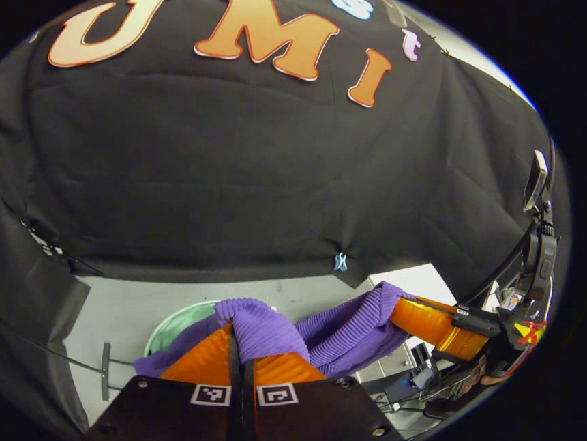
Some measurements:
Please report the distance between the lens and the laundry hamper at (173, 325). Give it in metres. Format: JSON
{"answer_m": 0.458}

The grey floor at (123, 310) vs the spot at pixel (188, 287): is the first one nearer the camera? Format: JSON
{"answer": true}

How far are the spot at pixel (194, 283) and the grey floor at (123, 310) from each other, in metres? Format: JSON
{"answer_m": 0.414}

